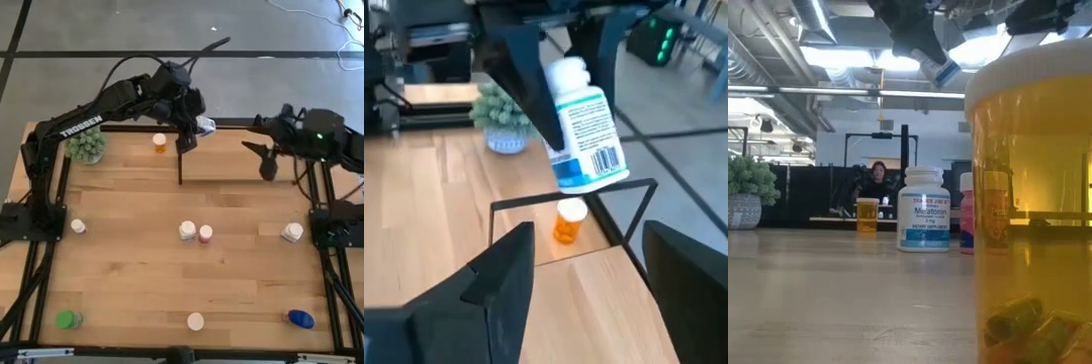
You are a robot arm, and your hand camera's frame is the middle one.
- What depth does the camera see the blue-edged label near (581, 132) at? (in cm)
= 20.2
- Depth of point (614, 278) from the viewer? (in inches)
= 17.2
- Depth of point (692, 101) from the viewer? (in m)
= 3.043
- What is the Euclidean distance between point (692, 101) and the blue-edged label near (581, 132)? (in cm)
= 323.8
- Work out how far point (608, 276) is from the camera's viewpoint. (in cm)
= 43.7
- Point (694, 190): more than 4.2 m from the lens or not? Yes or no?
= No.
